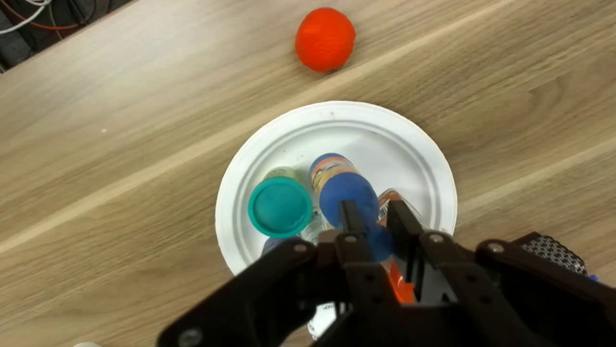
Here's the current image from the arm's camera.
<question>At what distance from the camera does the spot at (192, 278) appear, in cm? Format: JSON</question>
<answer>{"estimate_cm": 35.9}</answer>
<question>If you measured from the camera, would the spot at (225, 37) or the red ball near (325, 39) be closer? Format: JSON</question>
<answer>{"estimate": "red ball near (325, 39)"}</answer>
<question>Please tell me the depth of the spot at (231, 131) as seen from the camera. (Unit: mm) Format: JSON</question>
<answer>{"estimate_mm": 312}</answer>
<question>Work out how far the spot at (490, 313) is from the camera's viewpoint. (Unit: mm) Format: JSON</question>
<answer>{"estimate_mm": 84}</answer>
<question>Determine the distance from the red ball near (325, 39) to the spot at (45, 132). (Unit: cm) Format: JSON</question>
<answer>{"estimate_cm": 25.3}</answer>
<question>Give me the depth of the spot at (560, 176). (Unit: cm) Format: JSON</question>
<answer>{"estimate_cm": 33.8}</answer>
